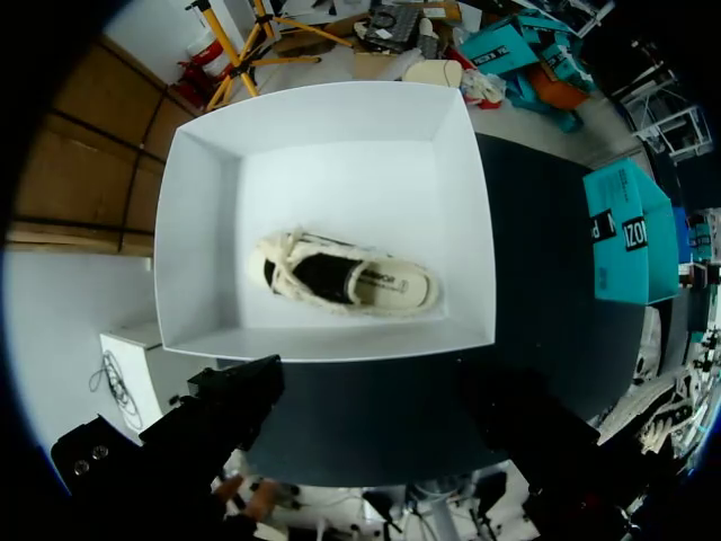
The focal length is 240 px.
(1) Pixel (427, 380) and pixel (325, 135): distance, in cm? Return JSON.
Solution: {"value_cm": 41.6}
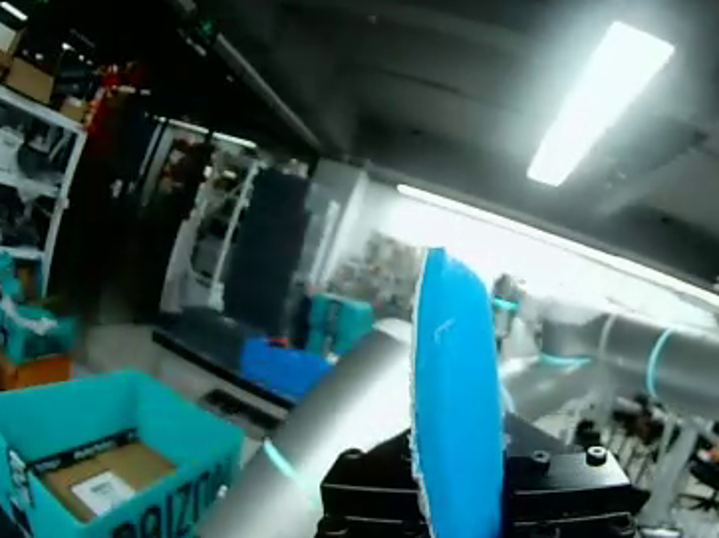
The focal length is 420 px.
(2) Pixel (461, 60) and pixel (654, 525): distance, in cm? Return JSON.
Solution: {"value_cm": 391.9}
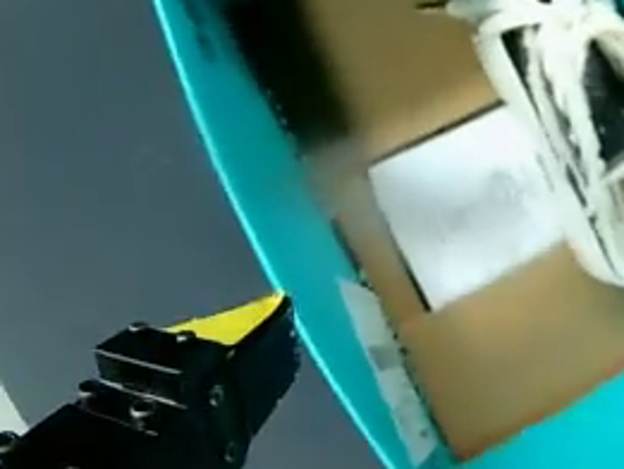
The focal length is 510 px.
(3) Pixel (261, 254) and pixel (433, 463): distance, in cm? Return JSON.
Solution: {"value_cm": 19.1}
